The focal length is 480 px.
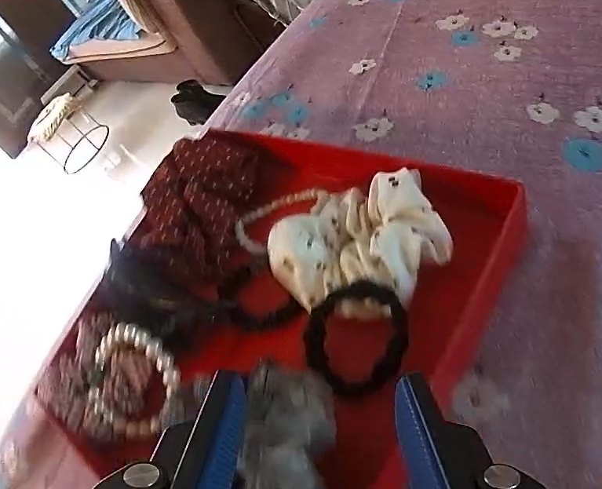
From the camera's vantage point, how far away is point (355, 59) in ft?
1.261

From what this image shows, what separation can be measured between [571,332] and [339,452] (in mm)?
125

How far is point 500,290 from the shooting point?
0.222m

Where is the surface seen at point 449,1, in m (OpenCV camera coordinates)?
(0.131, -0.219, 0.379)

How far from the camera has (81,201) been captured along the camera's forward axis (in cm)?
215.8

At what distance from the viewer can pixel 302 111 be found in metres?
0.374

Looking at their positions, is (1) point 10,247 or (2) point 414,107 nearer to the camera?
(2) point 414,107

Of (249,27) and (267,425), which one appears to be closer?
(267,425)

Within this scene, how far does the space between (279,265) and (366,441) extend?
10.0 centimetres

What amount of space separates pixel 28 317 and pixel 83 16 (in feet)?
6.611

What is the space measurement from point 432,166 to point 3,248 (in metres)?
2.743

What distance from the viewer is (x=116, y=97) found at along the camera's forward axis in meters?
2.628

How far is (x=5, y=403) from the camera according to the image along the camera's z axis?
163.4 cm

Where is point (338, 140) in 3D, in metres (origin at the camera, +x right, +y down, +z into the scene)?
(0.026, -0.074, 0.337)

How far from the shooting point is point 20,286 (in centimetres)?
204.8

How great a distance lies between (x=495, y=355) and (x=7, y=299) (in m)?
2.406

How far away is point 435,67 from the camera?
1.107 ft

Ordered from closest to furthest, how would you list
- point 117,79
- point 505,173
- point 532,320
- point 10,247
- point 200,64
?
point 532,320
point 505,173
point 200,64
point 10,247
point 117,79

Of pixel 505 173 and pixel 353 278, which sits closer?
pixel 353 278

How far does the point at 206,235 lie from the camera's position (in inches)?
12.12

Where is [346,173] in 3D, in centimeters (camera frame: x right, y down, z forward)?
(2.8, -4.5, 29.8)

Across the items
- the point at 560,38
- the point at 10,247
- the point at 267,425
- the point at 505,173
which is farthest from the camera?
the point at 10,247

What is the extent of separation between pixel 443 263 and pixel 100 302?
227mm
